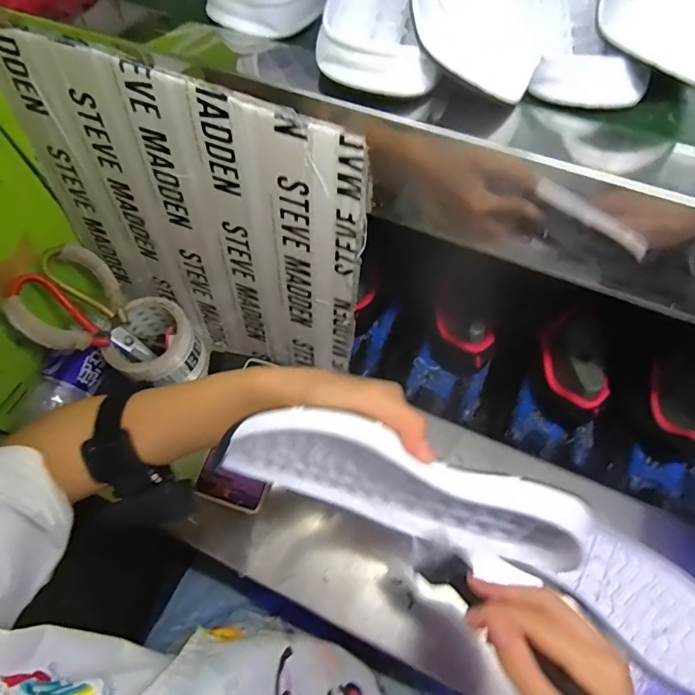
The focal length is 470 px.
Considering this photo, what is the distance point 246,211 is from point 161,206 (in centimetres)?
10.0

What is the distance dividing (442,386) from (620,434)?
221 mm

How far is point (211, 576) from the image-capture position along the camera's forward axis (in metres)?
0.594

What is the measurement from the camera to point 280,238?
39.6 centimetres

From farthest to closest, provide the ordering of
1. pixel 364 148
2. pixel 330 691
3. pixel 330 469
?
pixel 330 691 > pixel 330 469 > pixel 364 148

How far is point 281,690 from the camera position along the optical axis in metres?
0.361

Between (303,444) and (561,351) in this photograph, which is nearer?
(303,444)

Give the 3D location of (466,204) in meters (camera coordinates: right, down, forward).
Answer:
(0.113, -0.136, 0.442)

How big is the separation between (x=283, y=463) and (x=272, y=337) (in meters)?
0.218

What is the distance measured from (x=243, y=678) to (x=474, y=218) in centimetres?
42.5

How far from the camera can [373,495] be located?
1.165ft

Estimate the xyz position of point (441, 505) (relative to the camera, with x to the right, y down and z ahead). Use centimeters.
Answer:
(6.9, 11.6, 34.2)

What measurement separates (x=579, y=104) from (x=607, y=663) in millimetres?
328

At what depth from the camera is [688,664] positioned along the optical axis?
43.1 centimetres

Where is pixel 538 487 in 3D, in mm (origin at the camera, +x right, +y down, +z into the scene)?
(129, 94, 314)

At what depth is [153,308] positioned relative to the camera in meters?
0.564

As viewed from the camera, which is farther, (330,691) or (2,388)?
(2,388)

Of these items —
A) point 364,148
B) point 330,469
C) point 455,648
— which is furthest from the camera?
point 455,648

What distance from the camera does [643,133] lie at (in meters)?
0.297

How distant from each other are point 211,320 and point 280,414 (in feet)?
1.048

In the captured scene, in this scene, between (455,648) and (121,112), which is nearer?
(121,112)

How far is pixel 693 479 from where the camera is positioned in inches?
21.68

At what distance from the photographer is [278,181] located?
1.143ft
